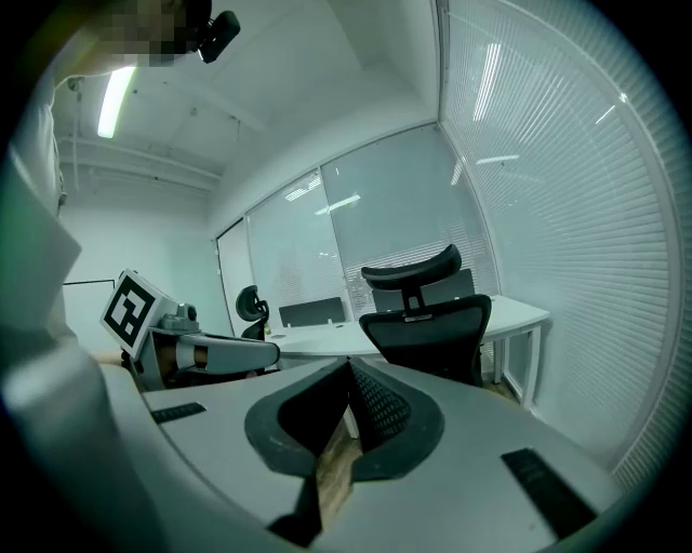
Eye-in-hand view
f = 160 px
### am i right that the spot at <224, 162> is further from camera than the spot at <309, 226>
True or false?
true

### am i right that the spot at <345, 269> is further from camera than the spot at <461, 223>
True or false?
true

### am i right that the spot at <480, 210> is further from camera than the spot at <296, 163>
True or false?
false

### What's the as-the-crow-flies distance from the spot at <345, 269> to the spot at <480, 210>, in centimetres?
around 127 cm

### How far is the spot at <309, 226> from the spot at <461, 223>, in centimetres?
around 141 cm

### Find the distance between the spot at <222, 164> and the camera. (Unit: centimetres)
around 221 cm

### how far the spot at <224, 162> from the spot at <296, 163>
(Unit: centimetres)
around 185 cm

